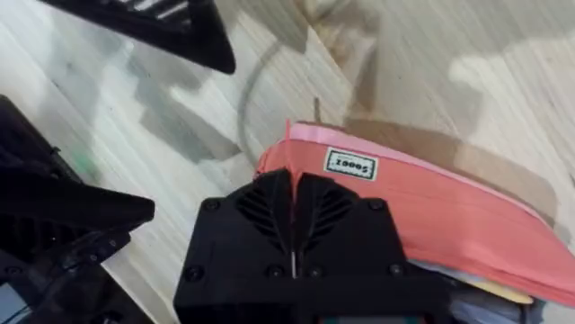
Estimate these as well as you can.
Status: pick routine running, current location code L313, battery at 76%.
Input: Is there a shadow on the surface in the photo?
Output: Yes, there is.
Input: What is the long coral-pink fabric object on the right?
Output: A pouch or pencil case
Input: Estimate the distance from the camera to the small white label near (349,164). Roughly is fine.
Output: 9 inches.
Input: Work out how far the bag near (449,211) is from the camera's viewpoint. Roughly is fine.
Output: 8 inches.
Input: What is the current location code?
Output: The current location code is L313.
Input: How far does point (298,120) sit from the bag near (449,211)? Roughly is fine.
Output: 5 inches.
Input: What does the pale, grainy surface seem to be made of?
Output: Wood
